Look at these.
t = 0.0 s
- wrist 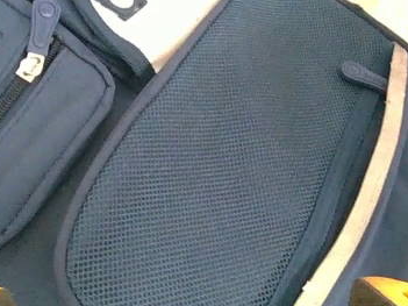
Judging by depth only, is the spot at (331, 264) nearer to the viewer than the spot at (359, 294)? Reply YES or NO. NO
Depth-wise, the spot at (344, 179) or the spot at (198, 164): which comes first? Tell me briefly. Going with the spot at (198, 164).
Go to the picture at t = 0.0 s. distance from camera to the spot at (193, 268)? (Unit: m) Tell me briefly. 0.176m or so.
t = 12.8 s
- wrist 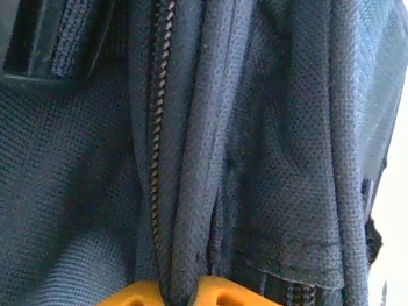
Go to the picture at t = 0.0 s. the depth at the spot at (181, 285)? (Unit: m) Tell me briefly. Around 0.172m.
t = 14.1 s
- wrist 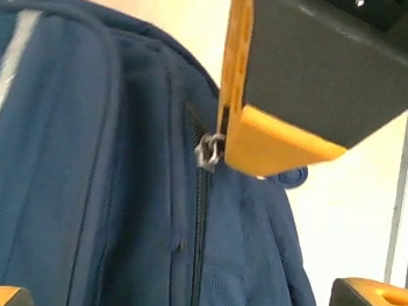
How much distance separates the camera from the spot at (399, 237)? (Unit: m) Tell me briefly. Close to 0.319m.
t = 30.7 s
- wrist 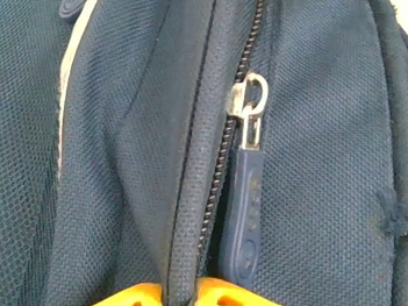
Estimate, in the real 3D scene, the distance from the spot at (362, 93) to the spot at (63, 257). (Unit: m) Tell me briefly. About 0.086m, straight-line.
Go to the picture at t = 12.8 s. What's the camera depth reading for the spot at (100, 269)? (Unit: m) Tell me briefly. It's 0.114m away.
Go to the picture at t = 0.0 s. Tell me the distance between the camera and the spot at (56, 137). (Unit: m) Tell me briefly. Close to 0.200m.
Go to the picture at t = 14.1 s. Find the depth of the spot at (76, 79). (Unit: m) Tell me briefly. About 0.182m from the camera.
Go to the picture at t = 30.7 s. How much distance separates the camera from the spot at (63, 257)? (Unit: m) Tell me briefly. Estimated at 0.103m.
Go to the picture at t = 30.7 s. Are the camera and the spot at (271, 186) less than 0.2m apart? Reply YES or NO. YES
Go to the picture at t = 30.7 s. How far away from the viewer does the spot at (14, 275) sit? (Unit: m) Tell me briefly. Around 0.117m.
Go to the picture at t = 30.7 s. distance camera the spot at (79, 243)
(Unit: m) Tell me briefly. Maybe 0.104m.
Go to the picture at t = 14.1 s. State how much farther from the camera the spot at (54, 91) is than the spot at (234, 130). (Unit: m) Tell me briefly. My estimate is 0.053m.
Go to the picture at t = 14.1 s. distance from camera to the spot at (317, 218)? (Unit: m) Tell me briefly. Approximately 0.311m.
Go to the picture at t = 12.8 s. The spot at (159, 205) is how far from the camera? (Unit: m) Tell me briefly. Depth: 0.085m.
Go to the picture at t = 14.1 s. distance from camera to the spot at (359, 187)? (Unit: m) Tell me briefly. The spot at (359, 187) sits about 0.328m away.
